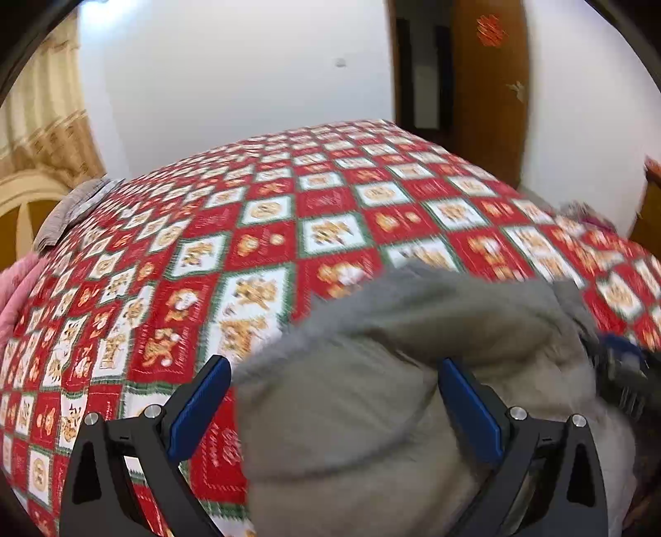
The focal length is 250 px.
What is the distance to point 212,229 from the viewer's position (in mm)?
345

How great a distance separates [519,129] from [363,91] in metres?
1.236

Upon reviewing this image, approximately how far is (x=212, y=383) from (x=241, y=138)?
2.047 m

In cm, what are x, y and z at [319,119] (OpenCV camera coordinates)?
(-11.0, -126.9, 167.5)

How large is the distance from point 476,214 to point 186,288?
0.384 m

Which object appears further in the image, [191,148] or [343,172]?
[191,148]

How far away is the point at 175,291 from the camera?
25.1 centimetres

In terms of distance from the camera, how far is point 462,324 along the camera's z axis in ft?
0.334

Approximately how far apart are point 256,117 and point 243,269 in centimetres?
184.9

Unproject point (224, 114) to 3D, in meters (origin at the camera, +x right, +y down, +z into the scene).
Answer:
(-0.817, -1.273, 1.474)

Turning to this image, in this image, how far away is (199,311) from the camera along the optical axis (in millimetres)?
226

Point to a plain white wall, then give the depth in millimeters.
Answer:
(231, 83), 1317 millimeters

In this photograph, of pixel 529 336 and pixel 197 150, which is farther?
pixel 197 150

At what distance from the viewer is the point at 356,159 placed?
20.34 inches

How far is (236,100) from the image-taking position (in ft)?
4.659

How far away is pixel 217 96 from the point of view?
4.464 ft

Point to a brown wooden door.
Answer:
(488, 83)

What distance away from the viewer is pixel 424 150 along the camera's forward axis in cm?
56.6

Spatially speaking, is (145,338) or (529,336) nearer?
(529,336)
